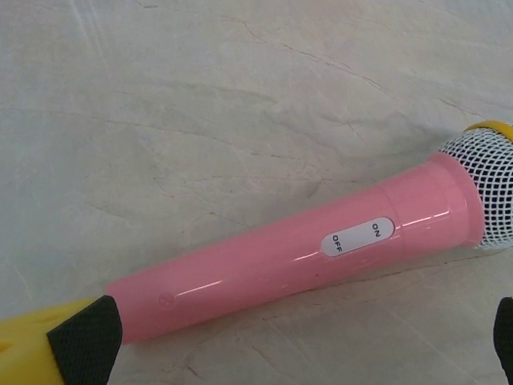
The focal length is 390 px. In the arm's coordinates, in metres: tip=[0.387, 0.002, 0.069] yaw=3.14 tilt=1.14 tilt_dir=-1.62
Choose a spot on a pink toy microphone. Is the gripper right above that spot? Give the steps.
Pink toy microphone: pixel (320, 252)
Spot straight below the gripper: (290, 370)
Gap right in the picture ≈ 0.007 m
Gap up in the picture ≈ 0.032 m
Picture right, in the arm's axes = (cos(yaw), sin(yaw)) = (cos(3.14), sin(3.14)) = (-1.000, 0.002)
Picture up, in the arm's axes = (-sin(yaw), cos(yaw)) = (-0.002, -1.000)
Move = gap right × picture right + gap up × picture up = 0.007 × (-1.000, 0.002) + 0.032 × (-0.002, -1.000) = (-0.007, -0.032) m
New position = tip + move = (0.387, 0.002) + (-0.007, -0.032) = (0.380, -0.030) m
Distance to move = √((-0.007)² + (-0.032)²) = 0.033 m
Lined up (within 0.02 m)? 0.033 ≥ 0.02, so no
